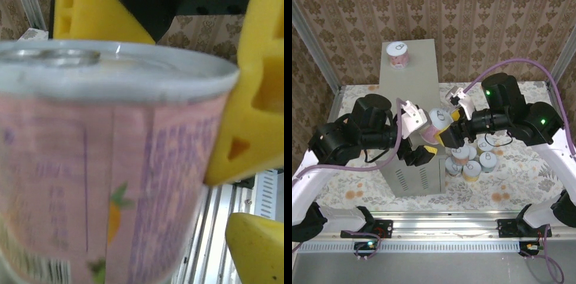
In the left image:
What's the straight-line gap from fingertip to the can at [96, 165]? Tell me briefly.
Measured at the fingertips, my distance to the can at [96, 165] is 5.4 centimeters.
